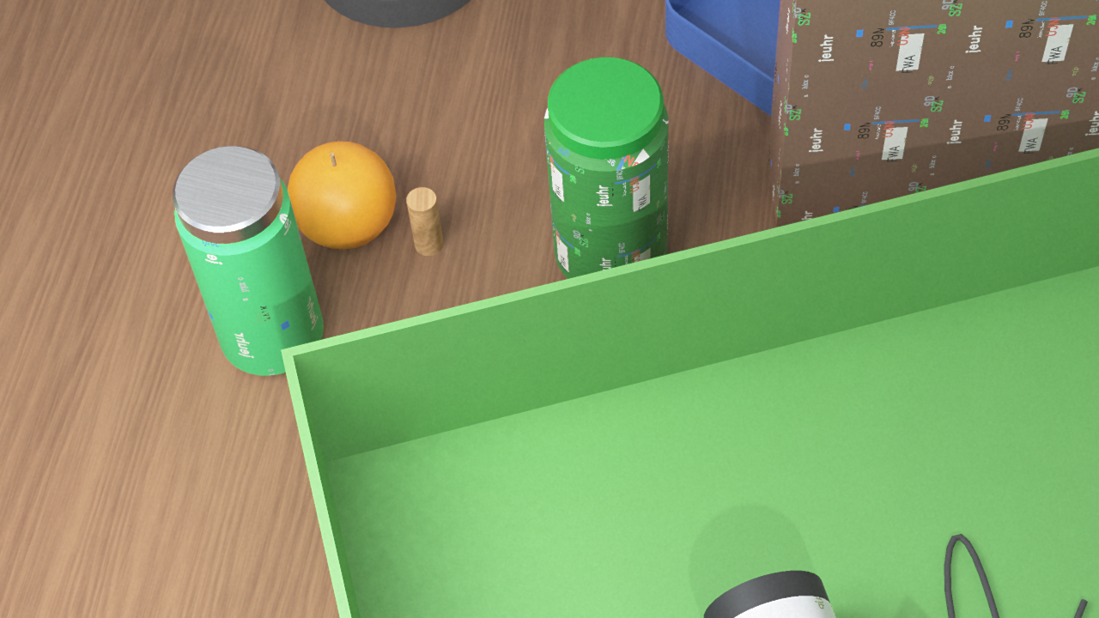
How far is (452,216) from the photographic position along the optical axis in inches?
46.83

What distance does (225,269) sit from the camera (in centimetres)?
103.2

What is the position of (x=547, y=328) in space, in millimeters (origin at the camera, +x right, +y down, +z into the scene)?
(-1, 11, 1039)

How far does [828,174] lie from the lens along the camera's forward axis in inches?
44.49

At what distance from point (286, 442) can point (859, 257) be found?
348mm

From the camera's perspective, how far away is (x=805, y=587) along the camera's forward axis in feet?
3.19

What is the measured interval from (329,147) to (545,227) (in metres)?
0.14

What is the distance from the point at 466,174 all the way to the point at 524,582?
289 millimetres

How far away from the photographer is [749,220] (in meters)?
1.18

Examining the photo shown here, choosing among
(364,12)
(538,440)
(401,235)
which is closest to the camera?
(538,440)

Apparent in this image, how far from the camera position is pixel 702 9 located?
4.168 feet

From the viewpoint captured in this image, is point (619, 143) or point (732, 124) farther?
point (732, 124)

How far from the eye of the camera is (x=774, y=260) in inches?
41.04

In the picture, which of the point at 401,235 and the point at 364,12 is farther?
the point at 364,12

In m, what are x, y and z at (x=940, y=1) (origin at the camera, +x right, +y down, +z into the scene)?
(0.208, -0.164, 1.006)

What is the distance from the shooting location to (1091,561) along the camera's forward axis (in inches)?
40.81

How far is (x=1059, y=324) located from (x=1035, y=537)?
14.4 centimetres
